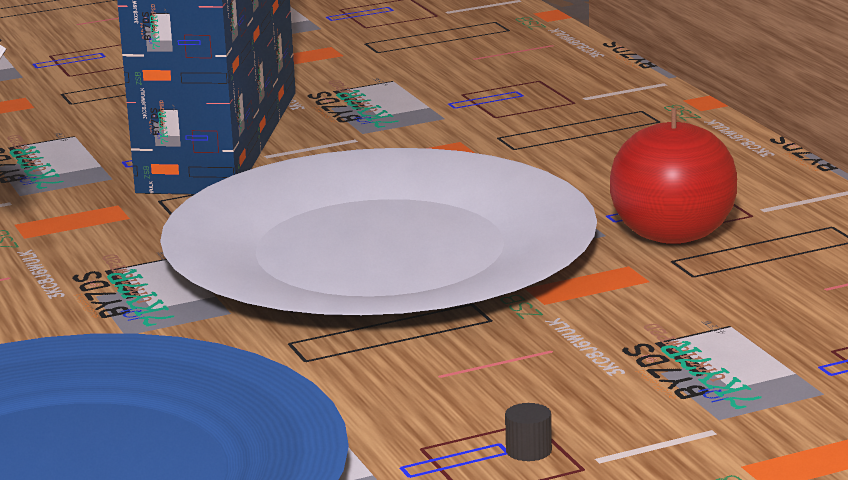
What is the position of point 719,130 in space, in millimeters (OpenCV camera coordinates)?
(171, -64, 1302)

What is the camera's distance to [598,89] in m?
1.377

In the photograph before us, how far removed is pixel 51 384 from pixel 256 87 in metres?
0.319

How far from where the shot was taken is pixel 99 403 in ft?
3.269

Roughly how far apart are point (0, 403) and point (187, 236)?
18.2 cm

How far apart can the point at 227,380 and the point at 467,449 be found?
0.117m

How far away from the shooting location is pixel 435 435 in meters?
0.965

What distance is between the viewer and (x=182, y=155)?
122.9cm

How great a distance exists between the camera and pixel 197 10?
119.5 centimetres

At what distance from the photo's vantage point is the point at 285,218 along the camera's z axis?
1.189m

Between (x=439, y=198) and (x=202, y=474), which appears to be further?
(x=439, y=198)

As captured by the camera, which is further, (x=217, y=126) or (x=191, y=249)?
(x=217, y=126)

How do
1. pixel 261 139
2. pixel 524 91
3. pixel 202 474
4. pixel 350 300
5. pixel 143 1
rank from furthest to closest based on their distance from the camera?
pixel 524 91
pixel 261 139
pixel 143 1
pixel 350 300
pixel 202 474

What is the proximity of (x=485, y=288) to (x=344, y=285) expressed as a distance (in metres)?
0.076

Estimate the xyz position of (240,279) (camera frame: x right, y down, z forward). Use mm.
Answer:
(-90, 19, 1100)

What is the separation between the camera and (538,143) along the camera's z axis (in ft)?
4.242

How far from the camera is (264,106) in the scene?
130.0cm

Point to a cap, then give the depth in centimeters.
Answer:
[528, 431], 93.5 centimeters
